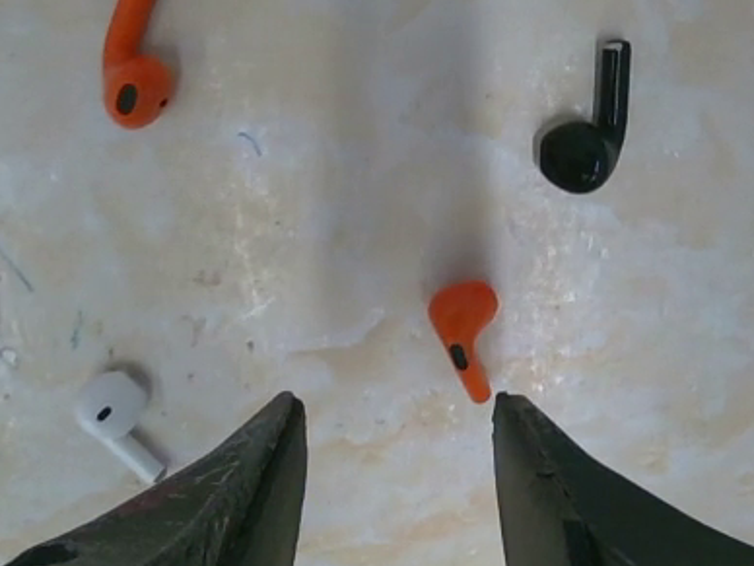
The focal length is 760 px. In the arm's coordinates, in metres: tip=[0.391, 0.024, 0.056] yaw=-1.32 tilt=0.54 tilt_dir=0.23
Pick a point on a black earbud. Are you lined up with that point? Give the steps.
Black earbud: at (582, 150)
Where the gripper would land: (404, 330)
Gap right in the picture ≈ 0.037 m
Gap up in the picture ≈ 0.045 m
Picture right, in the arm's axes = (cos(yaw), sin(yaw)) = (cos(-1.32), sin(-1.32)) = (0.248, -0.969)
Picture up, in the arm's axes = (-sin(yaw), cos(yaw)) = (0.969, 0.248)
Move = gap right · picture right + gap up · picture up = 0.037 · (0.248, -0.969) + 0.045 · (0.969, 0.248) = (0.053, -0.025) m
Target = tip + move = (0.391, 0.024) + (0.053, -0.025) = (0.444, -0.001) m
Length of the move = √(0.053² + (-0.025)²) = 0.059 m
Lined up (within 0.02 m)? 0.059 ≥ 0.02, so no
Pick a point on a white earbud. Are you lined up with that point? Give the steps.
White earbud: at (109, 403)
Where the gripper would land: (404, 330)
Gap right in the picture ≈ -0.072 m
Gap up in the picture ≈ -0.016 m
Picture right, in the arm's axes = (cos(yaw), sin(yaw)) = (cos(-1.32), sin(-1.32)) = (0.248, -0.969)
Picture up, in the arm's axes = (-sin(yaw), cos(yaw)) = (0.969, 0.248)
Move = gap right · picture right + gap up · picture up = -0.072 · (0.248, -0.969) + (-0.016) · (0.969, 0.248) = (-0.033, 0.066) m
Target = tip + move = (0.391, 0.024) + (-0.033, 0.066) = (0.358, 0.090) m
Length of the move = √((-0.033)² + 0.066²) = 0.074 m
Lined up (within 0.02 m)? 0.074 ≥ 0.02, so no
